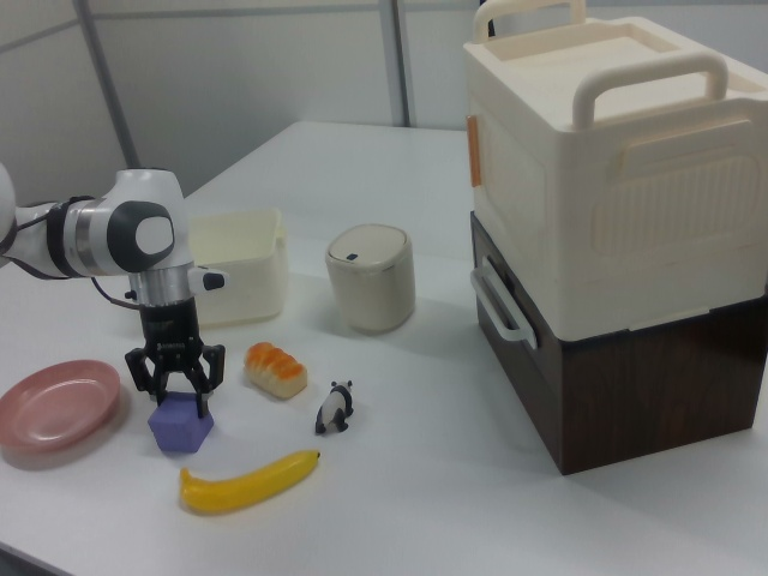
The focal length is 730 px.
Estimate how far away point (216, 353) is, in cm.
101.3
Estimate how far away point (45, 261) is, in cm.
89.3
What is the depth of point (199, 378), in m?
1.045
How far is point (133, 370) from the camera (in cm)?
103.7
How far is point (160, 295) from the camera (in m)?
0.970
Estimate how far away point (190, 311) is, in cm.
100.8
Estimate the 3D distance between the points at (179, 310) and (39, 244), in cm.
19.5
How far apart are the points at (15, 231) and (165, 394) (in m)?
0.321
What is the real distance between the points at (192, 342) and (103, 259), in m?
0.194
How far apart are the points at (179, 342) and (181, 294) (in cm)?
7.5
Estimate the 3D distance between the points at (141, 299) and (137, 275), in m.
0.033
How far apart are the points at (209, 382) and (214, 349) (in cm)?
4.7
